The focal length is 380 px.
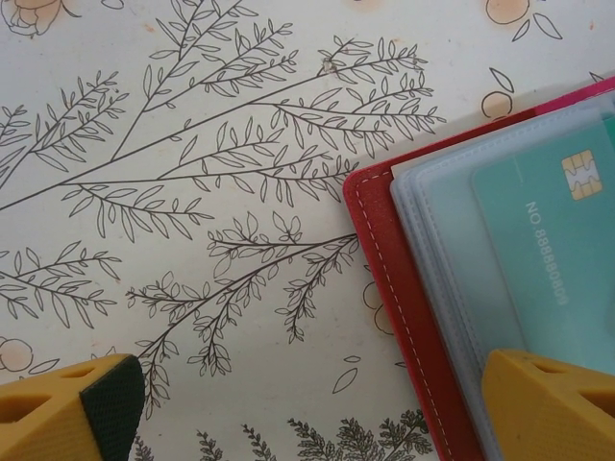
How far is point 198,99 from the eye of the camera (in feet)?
0.348

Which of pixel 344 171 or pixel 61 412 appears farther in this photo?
pixel 344 171

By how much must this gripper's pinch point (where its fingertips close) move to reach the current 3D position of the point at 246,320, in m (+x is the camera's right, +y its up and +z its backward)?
(-0.018, 0.010, -0.012)

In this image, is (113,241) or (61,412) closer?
(61,412)

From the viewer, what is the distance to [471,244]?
0.094m

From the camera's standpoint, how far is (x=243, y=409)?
0.346 ft

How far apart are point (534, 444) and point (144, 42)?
135 mm

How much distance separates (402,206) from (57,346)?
102mm

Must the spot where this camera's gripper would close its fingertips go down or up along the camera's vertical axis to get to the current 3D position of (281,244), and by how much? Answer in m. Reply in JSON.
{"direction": "up", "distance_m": 0.031}

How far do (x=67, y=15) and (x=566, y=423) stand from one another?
0.152m

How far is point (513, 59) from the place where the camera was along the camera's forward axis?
0.355 ft

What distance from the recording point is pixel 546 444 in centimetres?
7.0

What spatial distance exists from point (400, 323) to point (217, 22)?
98 mm

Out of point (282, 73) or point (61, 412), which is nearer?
point (61, 412)

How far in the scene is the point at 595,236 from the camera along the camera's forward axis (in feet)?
0.308

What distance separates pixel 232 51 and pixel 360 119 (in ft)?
0.135

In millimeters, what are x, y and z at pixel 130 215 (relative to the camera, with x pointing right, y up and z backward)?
(-48, 4, -105)

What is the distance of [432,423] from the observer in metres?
0.102

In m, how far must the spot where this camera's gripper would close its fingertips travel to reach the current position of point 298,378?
0.014

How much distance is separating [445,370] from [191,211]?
82 millimetres

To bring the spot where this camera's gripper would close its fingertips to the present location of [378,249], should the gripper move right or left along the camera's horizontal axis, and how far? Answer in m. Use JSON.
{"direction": "right", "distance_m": 0.018}

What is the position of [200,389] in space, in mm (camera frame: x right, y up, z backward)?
(-29, -44, -105)

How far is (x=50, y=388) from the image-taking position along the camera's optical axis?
73 millimetres

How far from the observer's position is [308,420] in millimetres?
106

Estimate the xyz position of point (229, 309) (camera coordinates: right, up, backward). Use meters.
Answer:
(-0.021, -0.022, -0.106)
